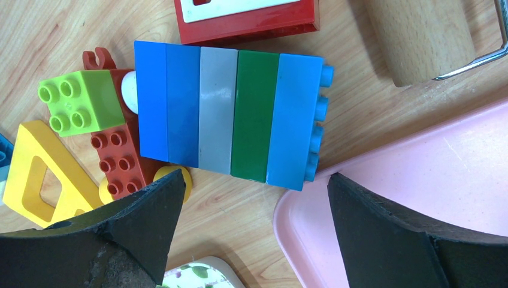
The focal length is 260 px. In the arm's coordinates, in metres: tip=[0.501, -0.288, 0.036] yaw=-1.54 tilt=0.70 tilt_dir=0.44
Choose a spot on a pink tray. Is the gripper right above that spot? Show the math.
Pink tray: pixel (438, 171)
Where the gripper would land: (256, 176)
Error right in the image ≈ 0.095 m
Error up in the image ≈ 0.010 m
Image right, in the arm's axes = (cos(yaw), sin(yaw)) = (cos(-1.54), sin(-1.54)) = (0.031, -1.000)
Image up, in the arm's axes = (-sin(yaw), cos(yaw)) = (1.000, 0.031)
Move = error right × image right + error up × image up = 0.095 × (0.031, -1.000) + 0.010 × (1.000, 0.031) = (0.013, -0.095) m
Target = tip + move = (0.501, -0.288) + (0.013, -0.095) = (0.514, -0.383) m
Distance to move = √(0.013² + (-0.095)²) = 0.096 m
Lined up (within 0.02 m)? 0.096 ≥ 0.02, so no
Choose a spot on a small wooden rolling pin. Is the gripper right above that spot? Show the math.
Small wooden rolling pin: pixel (420, 26)
Where the gripper would land: (256, 176)
Error right in the image ≈ 0.069 m
Error up in the image ≈ 0.075 m
Image right, in the arm's axes = (cos(yaw), sin(yaw)) = (cos(-1.54), sin(-1.54)) = (0.031, -1.000)
Image up, in the arm's axes = (-sin(yaw), cos(yaw)) = (1.000, 0.031)
Move = error right × image right + error up × image up = 0.069 × (0.031, -1.000) + 0.075 × (1.000, 0.031) = (0.077, -0.067) m
Target = tip + move = (0.501, -0.288) + (0.077, -0.067) = (0.578, -0.355) m
Distance to move = √(0.077² + (-0.067)²) = 0.102 m
Lined up (within 0.02 m)? 0.102 ≥ 0.02, so no
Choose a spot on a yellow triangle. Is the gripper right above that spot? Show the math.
Yellow triangle: pixel (41, 153)
Where the gripper would land: (256, 176)
Error right in the image ≈ -0.178 m
Error up in the image ≈ -0.005 m, after correcting for the viewing angle (in raw pixels, the point is above the landing spot)
Image right, in the arm's axes = (cos(yaw), sin(yaw)) = (cos(-1.54), sin(-1.54)) = (0.031, -1.000)
Image up, in the arm's axes = (-sin(yaw), cos(yaw)) = (1.000, 0.031)
Move = error right × image right + error up × image up = -0.178 × (0.031, -1.000) + (-0.005) × (1.000, 0.031) = (-0.011, 0.178) m
Target = tip + move = (0.501, -0.288) + (-0.011, 0.178) = (0.490, -0.110) m
Distance to move = √((-0.011)² + 0.178²) = 0.178 m
Lined up (within 0.02 m)? 0.178 ≥ 0.02, so no
